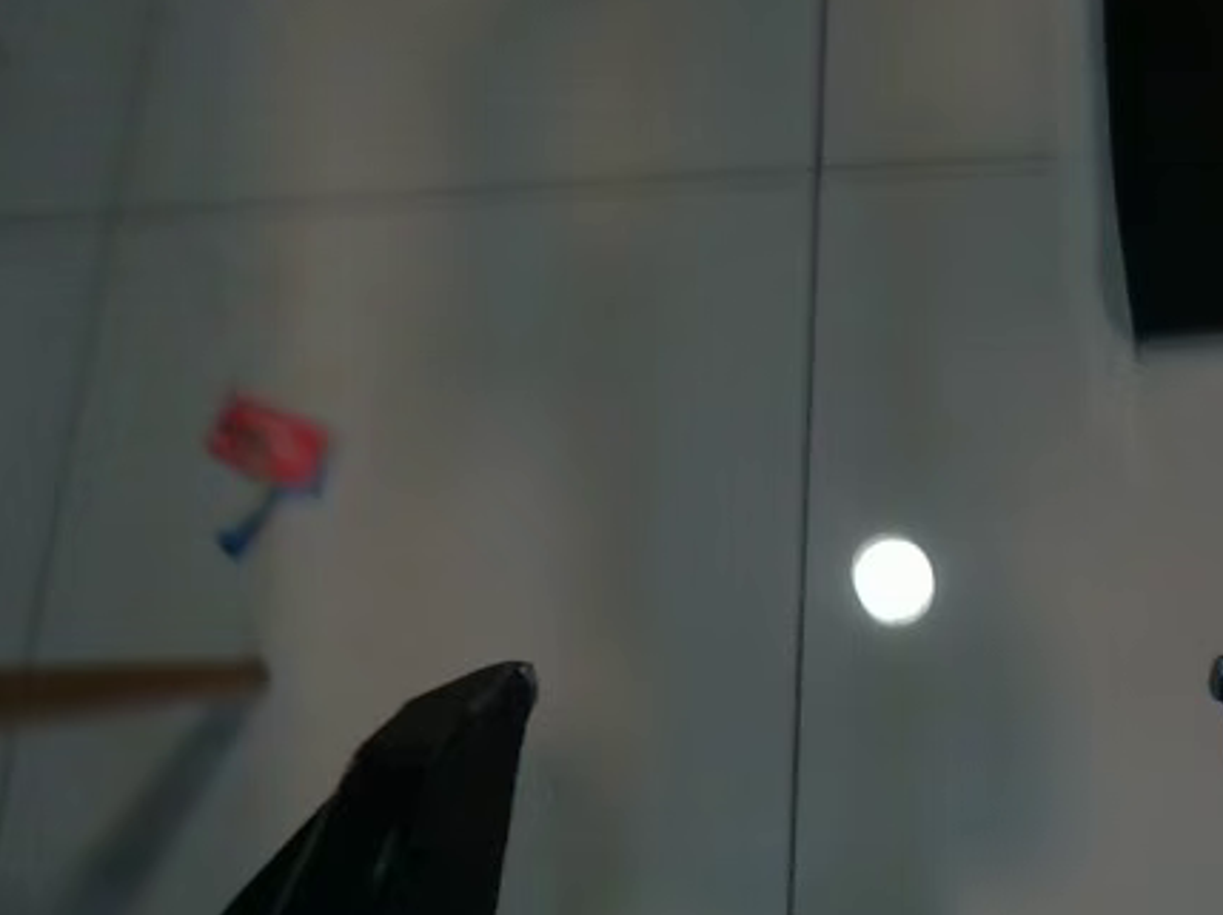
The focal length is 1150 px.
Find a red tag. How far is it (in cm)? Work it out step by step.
Pixel: (275, 446)
Edges: (256, 480), (281, 410)
Span in the image = sqrt((281 - 256)**2 + (480 - 410)**2) = 74 px
Real span ~ 5.3 cm
Depth = focal length * real span / span in the image = 1150 * 5.3 / 74 = 82.4 cm
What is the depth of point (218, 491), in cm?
82.3
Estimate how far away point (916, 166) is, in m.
0.79
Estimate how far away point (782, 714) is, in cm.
72.2
